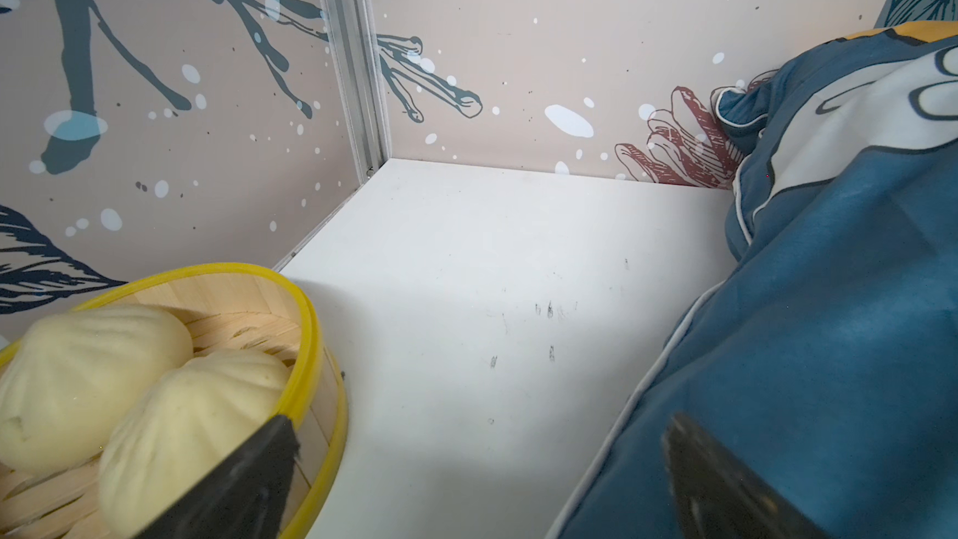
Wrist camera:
Query: tool tip to the blue pillow at pixel x=865, y=325, in tool frame
Result: Right 4.9in / up 0.3in / forward 1.1in.
Query: How far are the tips of the gripper jaws from the steamer at pixel x=225, y=268?
Result: 8.3in.
